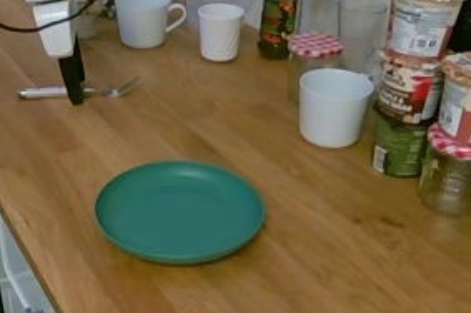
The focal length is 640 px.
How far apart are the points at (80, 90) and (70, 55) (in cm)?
6.5
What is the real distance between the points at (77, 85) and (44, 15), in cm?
13.5
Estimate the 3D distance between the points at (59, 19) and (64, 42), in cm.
3.3
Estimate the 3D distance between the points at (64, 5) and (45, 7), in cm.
2.6
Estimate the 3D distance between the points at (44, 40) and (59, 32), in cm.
2.5
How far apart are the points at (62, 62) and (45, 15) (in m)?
0.090
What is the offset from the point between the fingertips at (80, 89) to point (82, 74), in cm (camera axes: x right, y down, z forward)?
-0.1, -2.9, 2.8
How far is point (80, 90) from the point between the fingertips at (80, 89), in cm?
5.5
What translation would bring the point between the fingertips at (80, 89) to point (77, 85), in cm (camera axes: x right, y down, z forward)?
0.2, 0.4, -6.1
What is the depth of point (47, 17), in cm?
88.2
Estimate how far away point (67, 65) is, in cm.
95.9
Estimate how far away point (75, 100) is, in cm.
100.3
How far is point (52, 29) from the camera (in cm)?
88.8
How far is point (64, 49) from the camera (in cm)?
90.1
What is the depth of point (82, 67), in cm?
106.7
